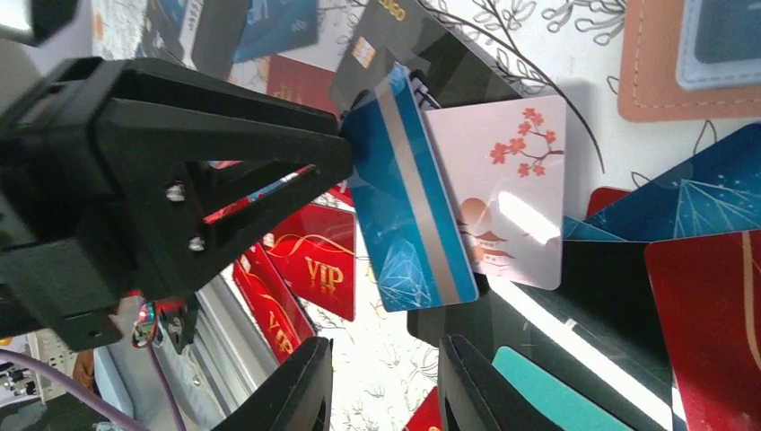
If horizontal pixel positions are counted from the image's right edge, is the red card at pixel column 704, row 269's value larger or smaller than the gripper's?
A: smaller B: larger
A: smaller
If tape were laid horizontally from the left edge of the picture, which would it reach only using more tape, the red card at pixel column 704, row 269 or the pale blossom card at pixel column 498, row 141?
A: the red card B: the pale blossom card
A: the red card
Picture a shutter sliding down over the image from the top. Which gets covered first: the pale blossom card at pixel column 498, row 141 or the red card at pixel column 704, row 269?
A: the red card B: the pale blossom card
B: the pale blossom card
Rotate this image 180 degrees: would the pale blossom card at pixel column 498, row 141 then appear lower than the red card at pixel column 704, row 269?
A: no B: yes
B: yes
